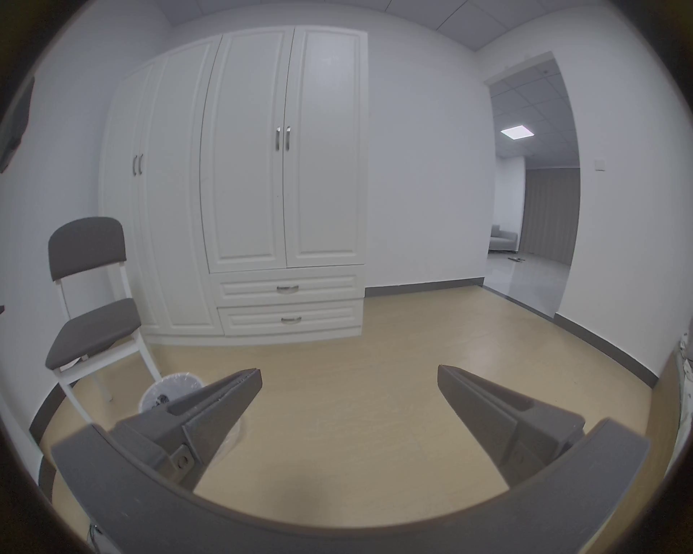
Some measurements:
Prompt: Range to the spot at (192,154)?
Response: 607 mm

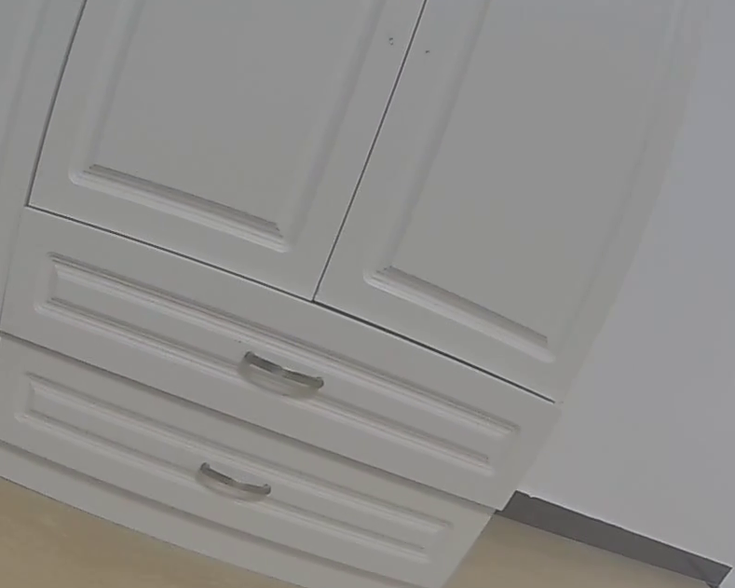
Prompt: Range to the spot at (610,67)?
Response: 643 mm

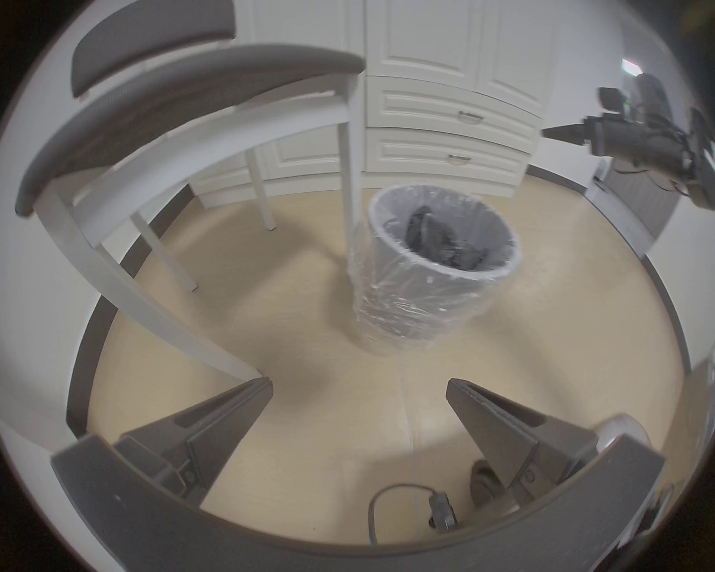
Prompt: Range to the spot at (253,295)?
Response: 463 mm

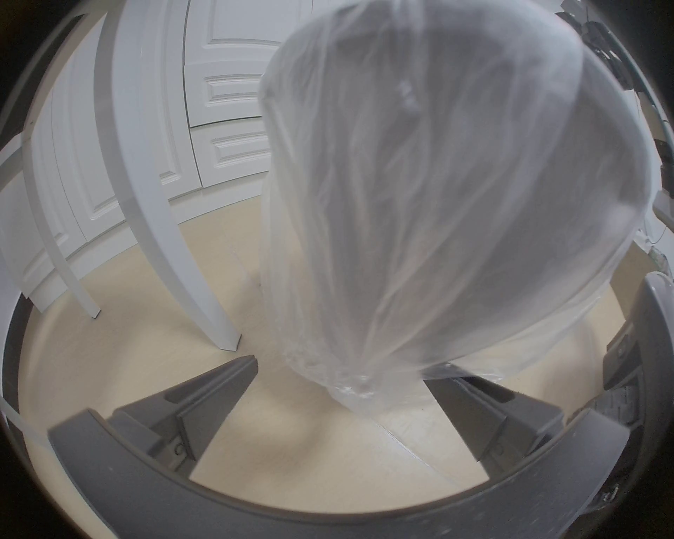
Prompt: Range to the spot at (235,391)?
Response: 69 mm

